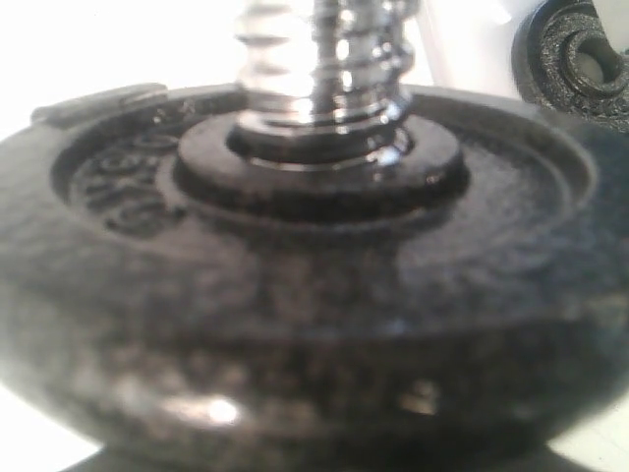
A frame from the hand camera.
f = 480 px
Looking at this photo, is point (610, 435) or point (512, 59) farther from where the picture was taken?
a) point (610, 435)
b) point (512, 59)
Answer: b
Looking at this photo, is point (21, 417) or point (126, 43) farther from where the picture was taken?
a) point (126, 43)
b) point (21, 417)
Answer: a
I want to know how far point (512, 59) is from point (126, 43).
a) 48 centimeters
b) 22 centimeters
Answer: b
